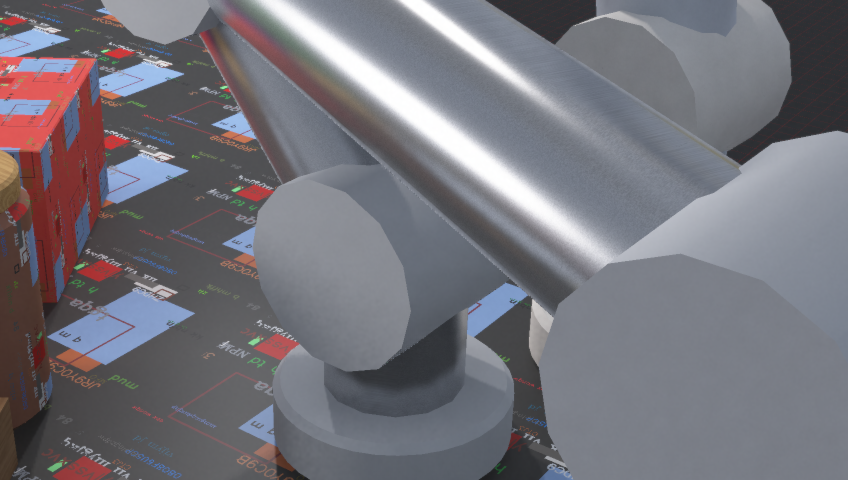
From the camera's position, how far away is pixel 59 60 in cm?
88.2

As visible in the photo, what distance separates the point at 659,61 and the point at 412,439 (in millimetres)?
218

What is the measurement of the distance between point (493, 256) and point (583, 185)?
0.165 feet

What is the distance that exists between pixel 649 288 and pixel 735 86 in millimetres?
348

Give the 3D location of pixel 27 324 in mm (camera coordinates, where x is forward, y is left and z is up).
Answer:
(656, 203, -43)

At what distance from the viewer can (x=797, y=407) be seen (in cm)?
30.9

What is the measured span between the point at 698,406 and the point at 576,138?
10.4 centimetres

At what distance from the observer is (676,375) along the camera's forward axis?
0.328m

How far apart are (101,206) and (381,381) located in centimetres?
36.3

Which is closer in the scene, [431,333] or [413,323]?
[413,323]

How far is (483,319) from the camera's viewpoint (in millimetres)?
792

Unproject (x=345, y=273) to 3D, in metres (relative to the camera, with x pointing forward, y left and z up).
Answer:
(0.587, 0.036, -0.015)

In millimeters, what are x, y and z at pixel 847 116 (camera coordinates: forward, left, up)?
(2861, -944, 275)

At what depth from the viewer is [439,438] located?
2.042 feet

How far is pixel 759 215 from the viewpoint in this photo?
0.334 meters

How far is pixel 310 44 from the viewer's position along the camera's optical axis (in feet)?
1.633

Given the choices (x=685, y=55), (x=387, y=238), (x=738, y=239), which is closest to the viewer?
(x=738, y=239)

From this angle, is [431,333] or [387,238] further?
[431,333]

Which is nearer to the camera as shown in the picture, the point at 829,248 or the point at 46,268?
the point at 829,248

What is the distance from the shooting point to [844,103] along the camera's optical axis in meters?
2.933

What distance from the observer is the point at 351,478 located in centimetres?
62.5

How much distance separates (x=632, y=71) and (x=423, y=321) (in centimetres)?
16.5

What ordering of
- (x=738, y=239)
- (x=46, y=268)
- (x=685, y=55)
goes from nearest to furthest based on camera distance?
(x=738, y=239) → (x=685, y=55) → (x=46, y=268)
